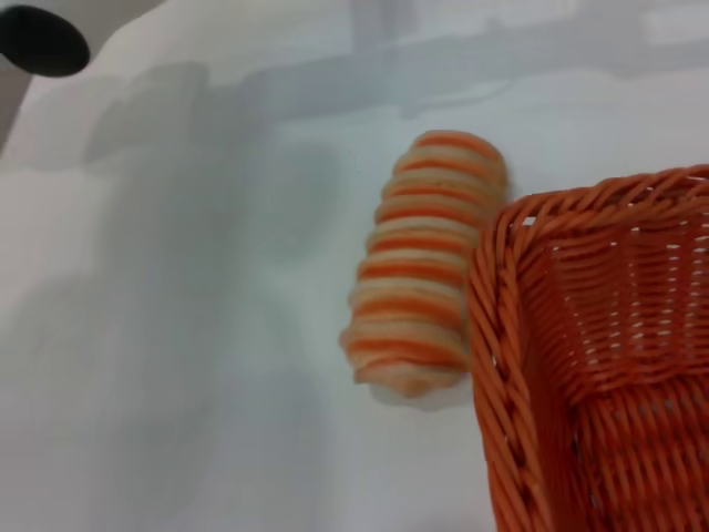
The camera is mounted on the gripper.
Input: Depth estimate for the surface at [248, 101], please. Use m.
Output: Around 0.447 m.
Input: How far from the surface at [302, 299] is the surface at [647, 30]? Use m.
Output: Around 0.272 m.
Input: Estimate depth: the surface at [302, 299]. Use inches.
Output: Around 13.5 in.
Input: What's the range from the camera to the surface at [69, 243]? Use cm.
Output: Around 40.3 cm.
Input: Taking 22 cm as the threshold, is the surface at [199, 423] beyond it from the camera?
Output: Yes.
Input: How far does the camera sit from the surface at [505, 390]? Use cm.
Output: Around 19.0 cm.
